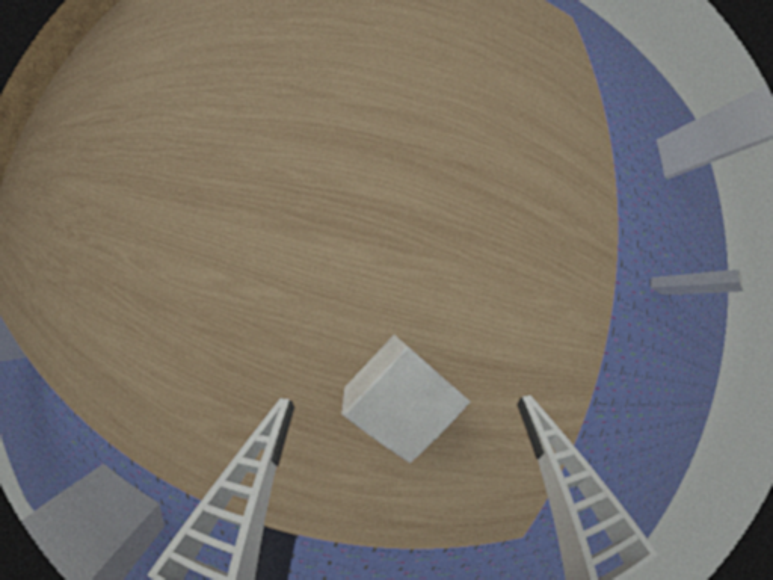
Using the camera on my hand, how far up or down is the spot at pixel (x=159, y=402) from where I point, in inches?
2.7 down
How far are the pincers' tips from the block, in inches? Digits only.
1.2
how far forward along the gripper's axis is the spot at pixel (x=201, y=317) relative to the finger tips
Measure in inches. Digits only.
2.8
With 3 inches more along my pointing direction, would I still be short of the spot at pixel (x=340, y=142)? Yes or no?
yes
would 1.6 inches of forward travel leave the gripper short of the spot at pixel (x=159, y=402)
Yes or no?
no
